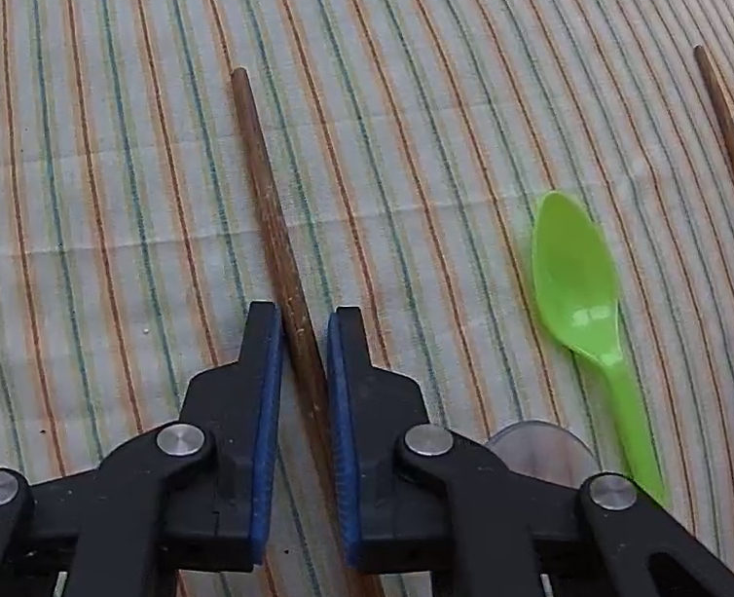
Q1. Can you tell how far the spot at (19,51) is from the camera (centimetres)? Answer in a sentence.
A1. The camera sees the spot at (19,51) at a depth of 12.2 centimetres.

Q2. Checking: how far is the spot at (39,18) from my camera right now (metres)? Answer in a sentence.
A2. The spot at (39,18) appears at a camera distance of 0.125 metres.

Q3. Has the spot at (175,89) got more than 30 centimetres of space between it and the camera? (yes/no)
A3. No

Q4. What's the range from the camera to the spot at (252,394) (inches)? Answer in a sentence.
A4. In this image, the depth of the spot at (252,394) is roughly 3.7 inches.

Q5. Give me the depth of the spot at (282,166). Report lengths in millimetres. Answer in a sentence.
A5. The spot at (282,166) sits 134 millimetres from the camera.

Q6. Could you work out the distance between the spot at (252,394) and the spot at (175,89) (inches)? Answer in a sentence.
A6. The spot at (175,89) lies at a distance from the spot at (252,394) of about 3.1 inches.

